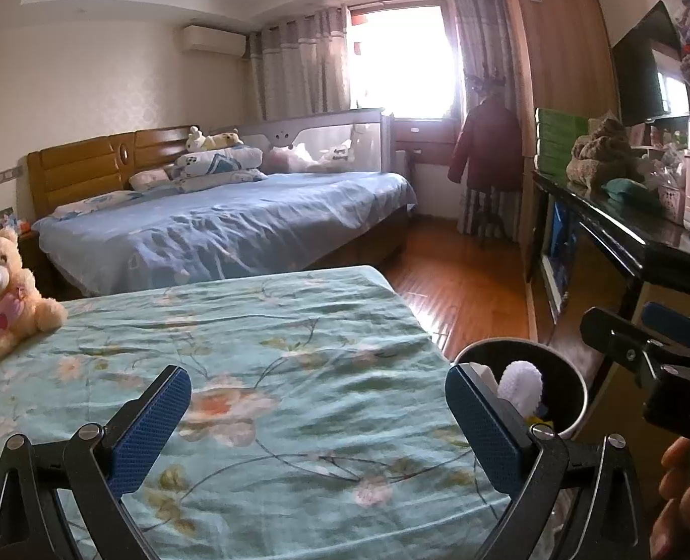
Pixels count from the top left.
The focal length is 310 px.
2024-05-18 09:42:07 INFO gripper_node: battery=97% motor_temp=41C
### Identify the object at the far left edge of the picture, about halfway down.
It is a tan plush teddy bear, partly cut off by the edge.

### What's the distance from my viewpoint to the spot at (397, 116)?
Approximately 263.6 centimeters.

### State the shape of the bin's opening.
The bin's opening is round, appearing as an oval from this angle.

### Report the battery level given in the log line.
97%

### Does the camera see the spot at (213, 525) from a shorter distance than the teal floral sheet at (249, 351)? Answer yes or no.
Yes.

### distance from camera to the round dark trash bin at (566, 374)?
Approximately 35.2 centimeters.

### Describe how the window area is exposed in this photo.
The window is overexposed, appearing as a bright, washed-out white area.

